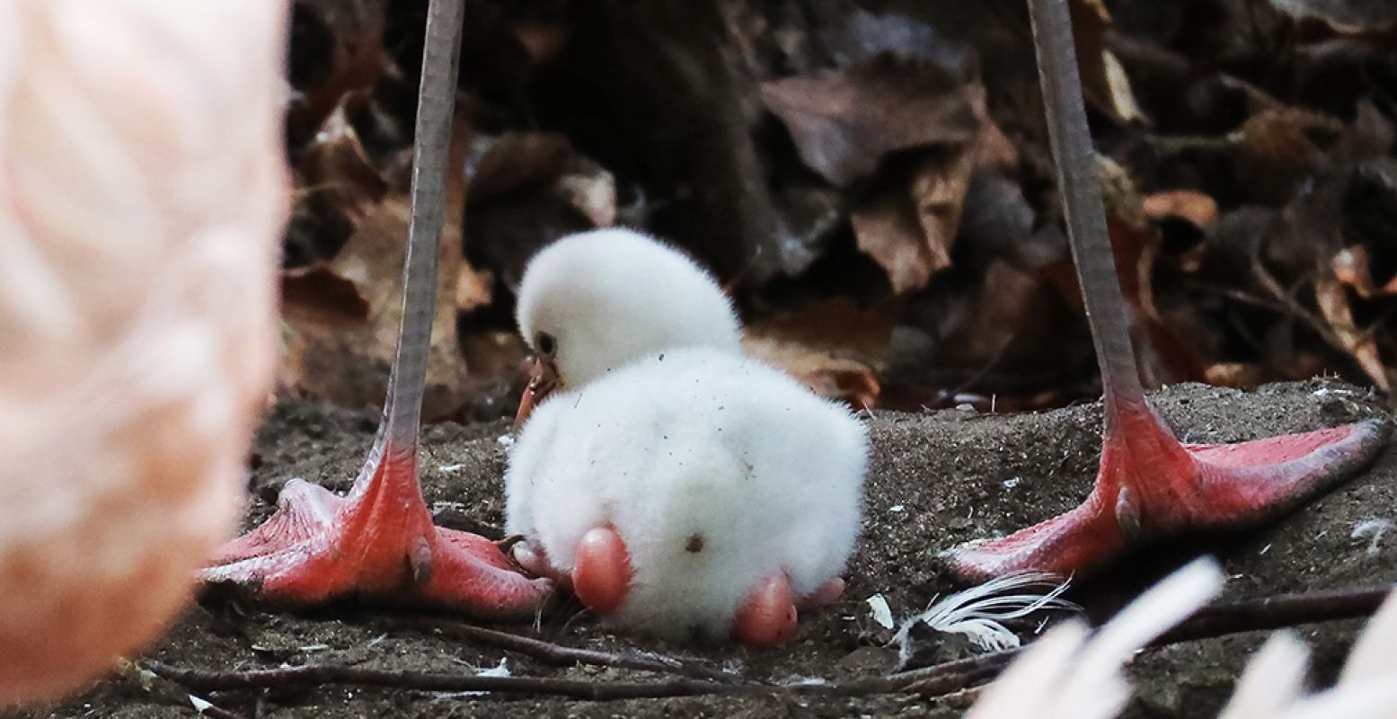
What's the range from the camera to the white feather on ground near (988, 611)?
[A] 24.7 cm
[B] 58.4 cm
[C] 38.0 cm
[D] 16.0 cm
B
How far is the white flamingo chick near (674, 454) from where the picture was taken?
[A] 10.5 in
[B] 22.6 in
B
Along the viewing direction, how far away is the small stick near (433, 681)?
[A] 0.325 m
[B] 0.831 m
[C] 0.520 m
C
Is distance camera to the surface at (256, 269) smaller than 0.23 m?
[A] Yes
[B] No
B
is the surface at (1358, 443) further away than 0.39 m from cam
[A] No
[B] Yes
B
